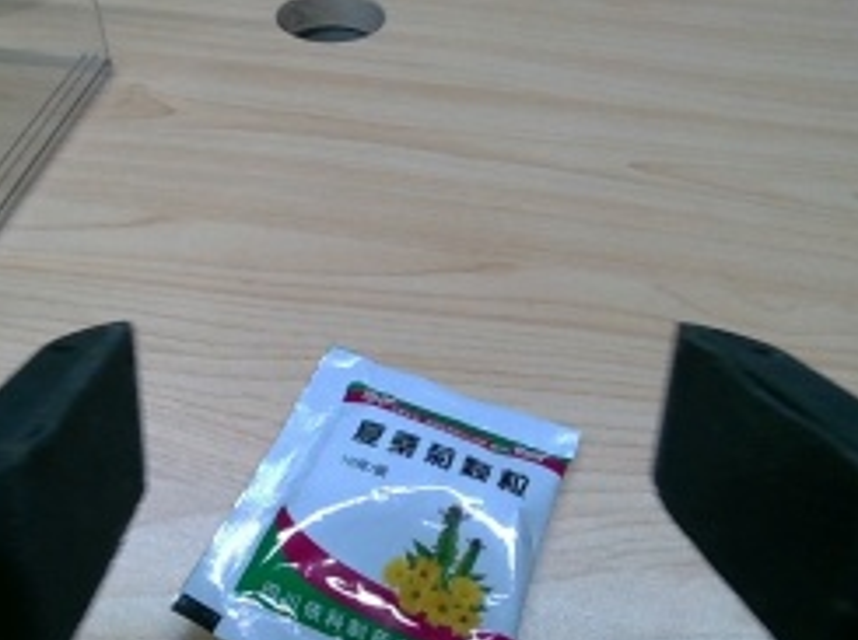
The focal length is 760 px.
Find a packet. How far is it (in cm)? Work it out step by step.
Position in the image: (369, 564)
Opposite edges: (259, 469), (525, 595)
Apparent size = sqrt((525 - 259)^2 + (595 - 469)^2) = 294 px
Real size: about 6.7 cm
Distance from the camera = focal length * real size / apparent size = 760 * 6.7 / 294 = 17.3 cm
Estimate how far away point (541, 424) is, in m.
0.197
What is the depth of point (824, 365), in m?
0.216
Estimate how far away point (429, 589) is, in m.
0.164
